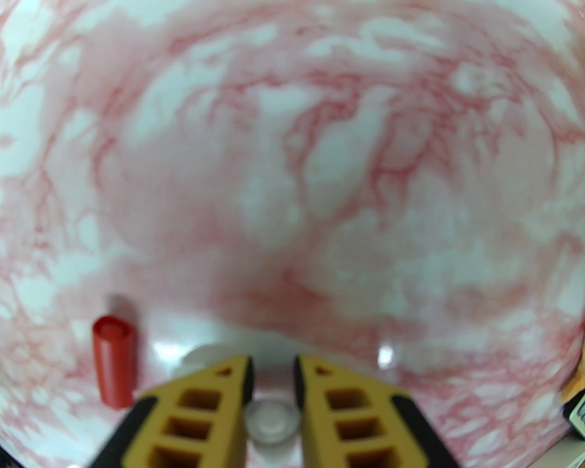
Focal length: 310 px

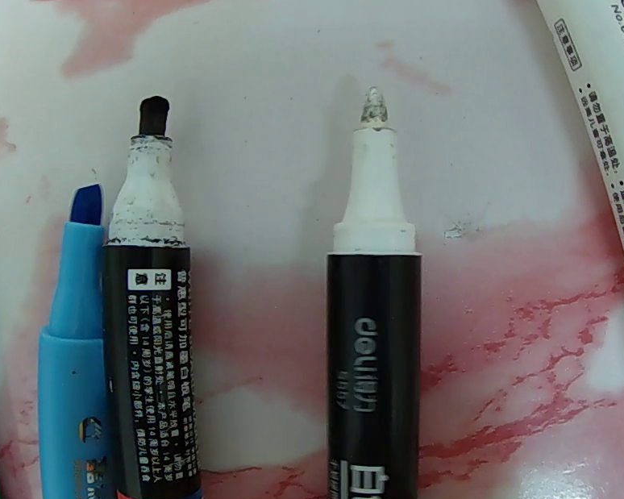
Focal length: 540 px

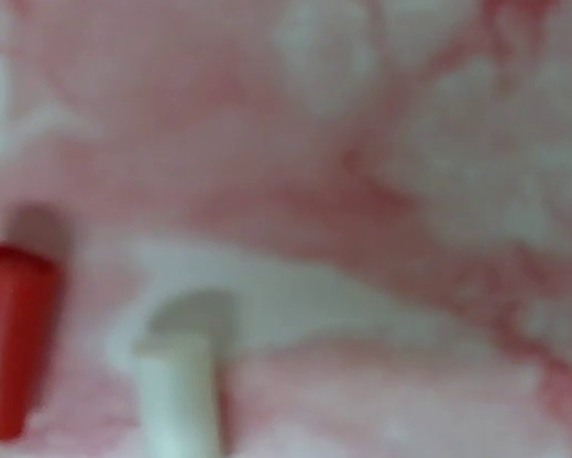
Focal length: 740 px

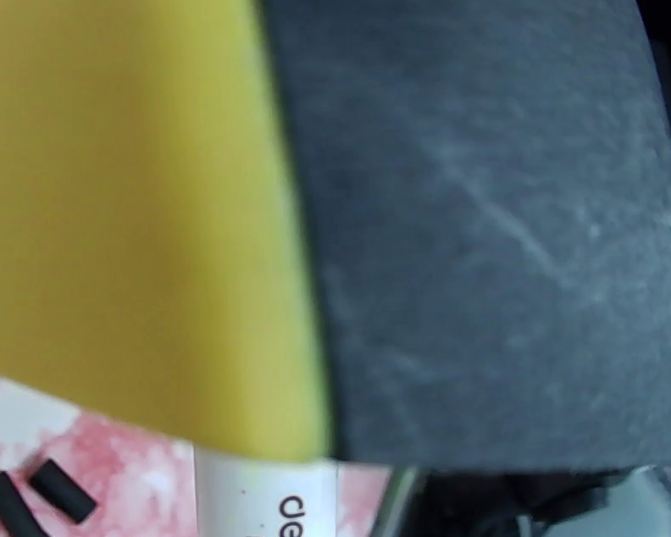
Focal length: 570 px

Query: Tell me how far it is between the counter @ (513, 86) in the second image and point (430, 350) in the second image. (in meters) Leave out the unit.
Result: 0.049
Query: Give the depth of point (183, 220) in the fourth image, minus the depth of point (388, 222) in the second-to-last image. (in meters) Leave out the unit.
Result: -0.110
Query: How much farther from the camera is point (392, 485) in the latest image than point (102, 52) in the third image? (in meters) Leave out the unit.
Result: 0.225
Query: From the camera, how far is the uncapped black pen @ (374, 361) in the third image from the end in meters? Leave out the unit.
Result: 0.077
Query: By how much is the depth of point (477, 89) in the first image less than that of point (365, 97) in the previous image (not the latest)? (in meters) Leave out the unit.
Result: 0.056
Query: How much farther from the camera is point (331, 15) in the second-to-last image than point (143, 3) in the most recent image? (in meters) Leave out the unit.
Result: 0.106
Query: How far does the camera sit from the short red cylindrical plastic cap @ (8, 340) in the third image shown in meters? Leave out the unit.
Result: 0.133
